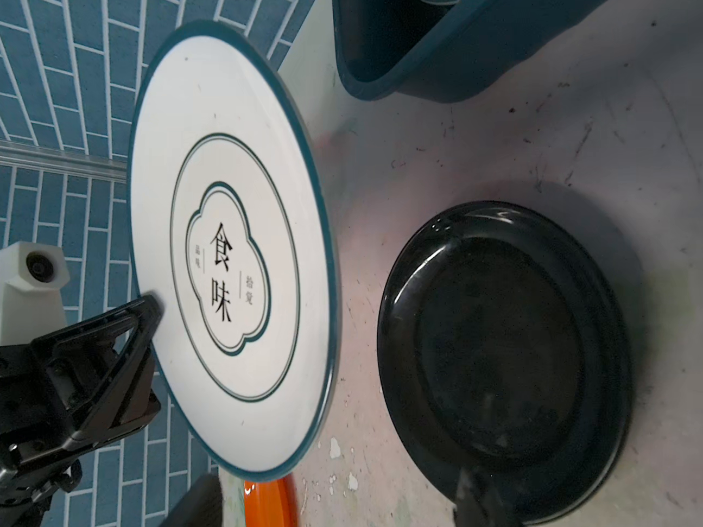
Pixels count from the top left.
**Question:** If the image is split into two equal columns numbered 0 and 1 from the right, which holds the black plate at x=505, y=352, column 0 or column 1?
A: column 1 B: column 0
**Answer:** B: column 0

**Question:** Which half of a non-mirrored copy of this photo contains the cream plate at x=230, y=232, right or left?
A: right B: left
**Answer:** B: left

